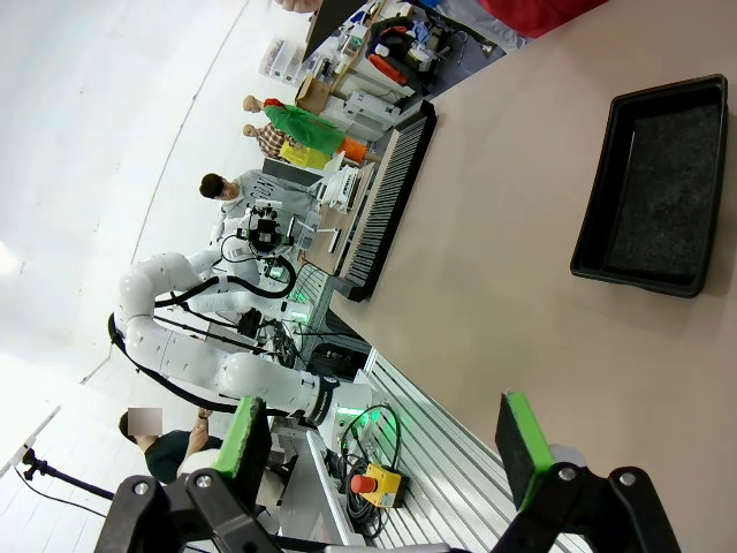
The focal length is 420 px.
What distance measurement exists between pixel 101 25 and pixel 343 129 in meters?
3.837

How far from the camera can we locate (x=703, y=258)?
0.739 ft

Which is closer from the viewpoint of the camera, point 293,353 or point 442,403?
point 442,403

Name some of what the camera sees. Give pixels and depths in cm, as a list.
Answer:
- slotted rack [385,197]: 97.2 cm
- table [518,300]: 44.8 cm
- black tray [651,190]: 29.4 cm

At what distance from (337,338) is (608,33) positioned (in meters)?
1.898

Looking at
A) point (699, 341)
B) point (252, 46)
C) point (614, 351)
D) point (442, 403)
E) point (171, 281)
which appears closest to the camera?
point (699, 341)

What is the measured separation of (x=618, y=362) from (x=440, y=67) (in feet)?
14.585

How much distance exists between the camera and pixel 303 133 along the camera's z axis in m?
4.050

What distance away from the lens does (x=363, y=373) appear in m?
1.166

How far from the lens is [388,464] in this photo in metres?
0.871

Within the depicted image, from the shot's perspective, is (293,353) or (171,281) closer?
(171,281)

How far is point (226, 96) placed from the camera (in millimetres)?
4909

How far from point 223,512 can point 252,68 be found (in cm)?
590.2

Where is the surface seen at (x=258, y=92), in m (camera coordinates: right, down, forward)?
(-1.515, -2.607, 5.051)

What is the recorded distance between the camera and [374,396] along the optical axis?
3.425 ft

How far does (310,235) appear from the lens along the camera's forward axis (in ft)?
9.739

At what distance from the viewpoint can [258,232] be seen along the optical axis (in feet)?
3.589

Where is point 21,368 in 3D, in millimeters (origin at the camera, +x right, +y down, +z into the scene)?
(-3985, 936, 3454)
